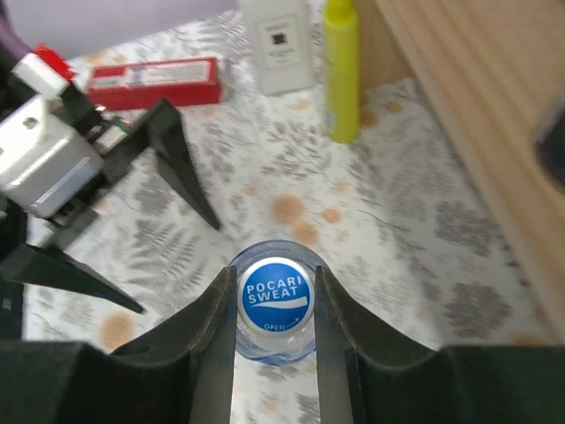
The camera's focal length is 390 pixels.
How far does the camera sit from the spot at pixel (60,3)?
About 620 mm.
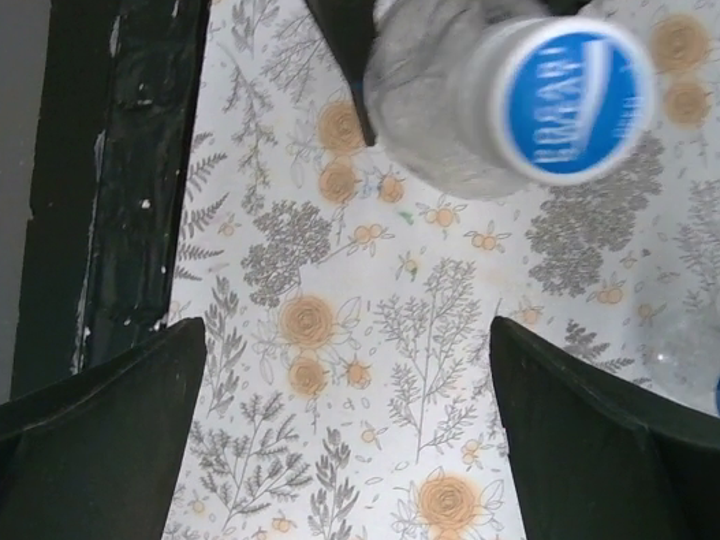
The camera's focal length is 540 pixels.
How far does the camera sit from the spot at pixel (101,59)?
About 405 mm.
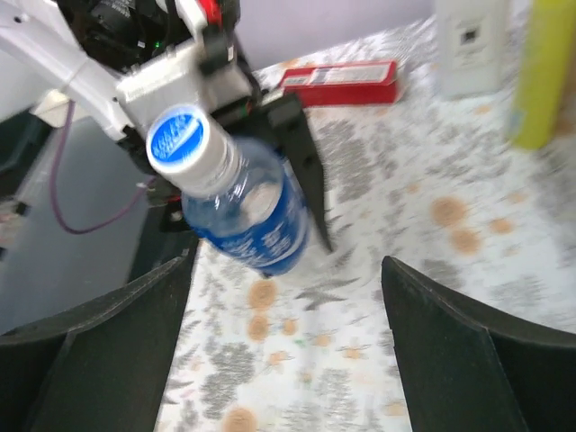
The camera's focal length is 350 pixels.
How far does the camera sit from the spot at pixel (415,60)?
About 543 mm.
